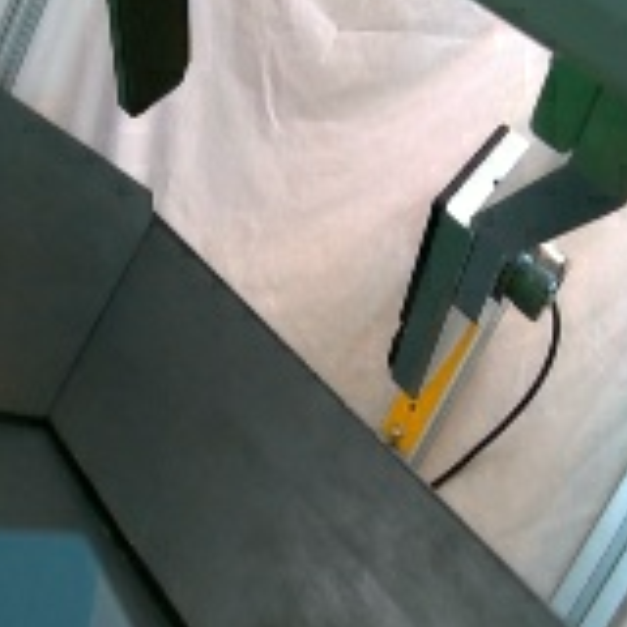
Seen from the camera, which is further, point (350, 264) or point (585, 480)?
point (350, 264)

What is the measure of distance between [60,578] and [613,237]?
1.772 feet

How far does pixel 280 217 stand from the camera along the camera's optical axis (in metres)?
0.714

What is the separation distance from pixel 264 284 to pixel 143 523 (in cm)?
28.8

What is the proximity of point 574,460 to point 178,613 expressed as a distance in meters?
0.348

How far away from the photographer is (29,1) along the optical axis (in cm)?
90.8

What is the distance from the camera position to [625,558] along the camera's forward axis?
1.611 ft

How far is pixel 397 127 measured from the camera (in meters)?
0.684

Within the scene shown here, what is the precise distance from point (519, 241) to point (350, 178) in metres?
0.597

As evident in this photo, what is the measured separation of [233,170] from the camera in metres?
0.760

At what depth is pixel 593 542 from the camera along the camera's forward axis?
0.503 m

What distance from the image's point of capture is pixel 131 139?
818 millimetres

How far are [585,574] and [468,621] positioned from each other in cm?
11.9

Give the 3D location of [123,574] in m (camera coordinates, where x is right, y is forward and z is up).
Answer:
(-0.136, 0.422, -0.140)

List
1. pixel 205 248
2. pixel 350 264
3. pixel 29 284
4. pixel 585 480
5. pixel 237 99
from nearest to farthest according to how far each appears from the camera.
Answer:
1. pixel 29 284
2. pixel 585 480
3. pixel 350 264
4. pixel 205 248
5. pixel 237 99

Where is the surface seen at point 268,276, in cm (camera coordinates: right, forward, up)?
(-5.2, 68.9, 3.1)

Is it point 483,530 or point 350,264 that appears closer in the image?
point 483,530

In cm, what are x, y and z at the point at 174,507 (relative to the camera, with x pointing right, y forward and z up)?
(-10.7, 45.9, -11.1)

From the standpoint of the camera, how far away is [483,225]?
0.107 metres

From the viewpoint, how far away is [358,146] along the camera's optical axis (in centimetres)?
70.3

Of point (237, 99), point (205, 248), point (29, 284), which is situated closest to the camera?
point (29, 284)

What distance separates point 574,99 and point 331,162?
633mm

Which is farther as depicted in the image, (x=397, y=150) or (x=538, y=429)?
(x=397, y=150)
